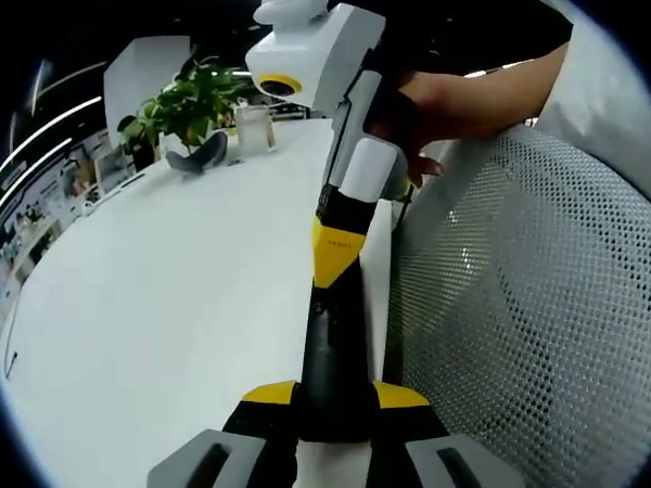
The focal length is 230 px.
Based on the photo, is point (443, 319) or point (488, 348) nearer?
point (488, 348)

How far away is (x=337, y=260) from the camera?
136 mm

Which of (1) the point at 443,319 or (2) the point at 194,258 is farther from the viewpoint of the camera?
(2) the point at 194,258

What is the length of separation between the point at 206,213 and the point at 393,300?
0.954ft

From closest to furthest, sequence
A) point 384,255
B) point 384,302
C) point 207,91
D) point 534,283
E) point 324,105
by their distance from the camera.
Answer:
point 534,283 < point 324,105 < point 384,302 < point 384,255 < point 207,91

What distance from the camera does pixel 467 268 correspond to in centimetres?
12.3

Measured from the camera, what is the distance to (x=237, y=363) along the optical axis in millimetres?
134

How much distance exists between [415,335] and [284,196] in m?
0.266

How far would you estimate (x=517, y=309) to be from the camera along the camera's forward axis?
7.9 centimetres

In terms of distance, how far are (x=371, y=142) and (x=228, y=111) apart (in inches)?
24.45

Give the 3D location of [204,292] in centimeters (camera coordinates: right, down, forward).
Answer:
(-11.3, 4.2, 18.9)

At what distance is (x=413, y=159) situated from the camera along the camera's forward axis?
155mm

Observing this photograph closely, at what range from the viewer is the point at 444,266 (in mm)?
144

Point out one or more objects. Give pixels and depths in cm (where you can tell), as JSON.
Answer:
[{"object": "black remote control", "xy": [330, 347], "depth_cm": 12.1}, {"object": "clear cup", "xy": [256, 128]}, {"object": "table", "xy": [164, 304], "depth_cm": 17.7}, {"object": "leafy green plant", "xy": [190, 97], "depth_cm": 41.0}]

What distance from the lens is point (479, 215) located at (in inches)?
4.92

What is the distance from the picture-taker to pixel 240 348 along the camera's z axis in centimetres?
14.4

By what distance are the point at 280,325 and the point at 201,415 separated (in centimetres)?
9.0

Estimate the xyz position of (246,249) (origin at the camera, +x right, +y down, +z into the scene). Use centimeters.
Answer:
(-8.4, 0.5, 23.6)
